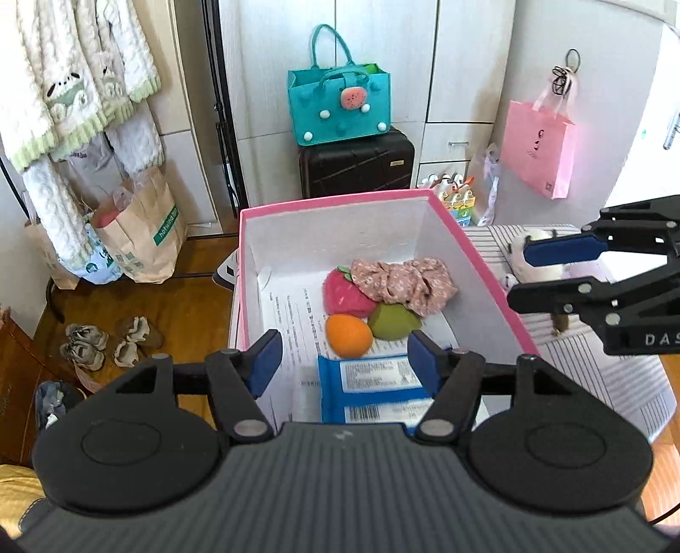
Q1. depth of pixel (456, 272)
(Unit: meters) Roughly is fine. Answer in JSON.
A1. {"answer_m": 0.30}

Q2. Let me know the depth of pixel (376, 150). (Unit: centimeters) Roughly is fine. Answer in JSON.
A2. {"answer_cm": 90}

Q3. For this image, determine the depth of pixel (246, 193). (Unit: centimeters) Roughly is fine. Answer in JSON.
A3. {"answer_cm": 114}

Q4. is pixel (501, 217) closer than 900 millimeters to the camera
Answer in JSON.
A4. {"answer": false}

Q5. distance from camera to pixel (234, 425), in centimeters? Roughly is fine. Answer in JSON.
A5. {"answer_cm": 6}

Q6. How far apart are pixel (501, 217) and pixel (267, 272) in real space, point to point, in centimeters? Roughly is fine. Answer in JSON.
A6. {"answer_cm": 121}

